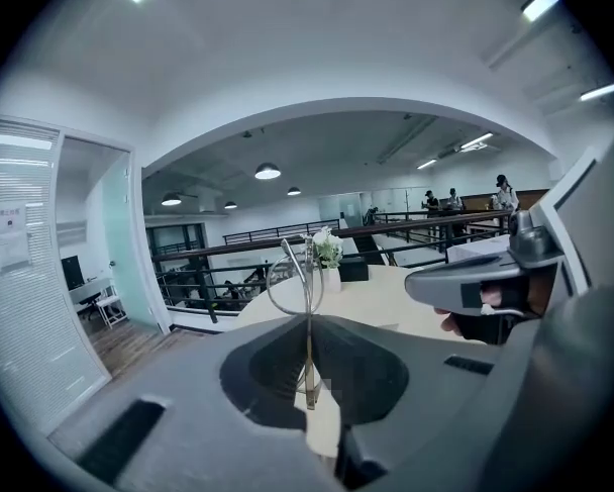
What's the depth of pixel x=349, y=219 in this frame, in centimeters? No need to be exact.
653 centimeters.
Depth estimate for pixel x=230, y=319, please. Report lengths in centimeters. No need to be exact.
157 centimeters.
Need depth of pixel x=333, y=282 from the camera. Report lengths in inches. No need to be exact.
28 inches.
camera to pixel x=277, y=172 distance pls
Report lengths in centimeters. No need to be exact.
261 centimeters.
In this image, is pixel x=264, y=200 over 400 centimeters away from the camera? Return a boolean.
True
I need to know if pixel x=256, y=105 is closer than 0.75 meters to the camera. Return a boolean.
False
